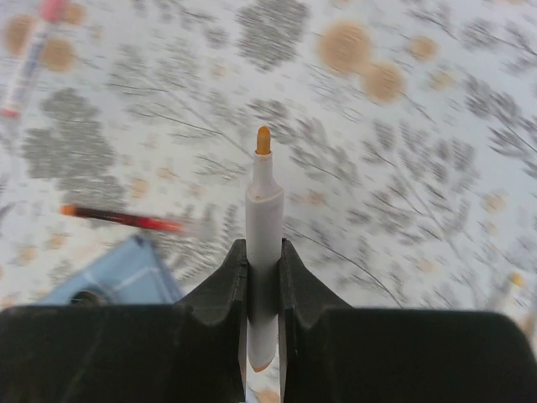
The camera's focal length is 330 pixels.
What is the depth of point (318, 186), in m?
0.261
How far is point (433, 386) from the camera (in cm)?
3.0
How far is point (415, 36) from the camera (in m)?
0.245
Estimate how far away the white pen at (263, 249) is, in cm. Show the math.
Actual span ~ 1.2 cm
Edges: (247, 249), (280, 249)
Apparent span = 280 - 247 = 33 px
Distance = focal length * actual span / apparent span = 330 * 1.2 / 33 = 12.0 cm
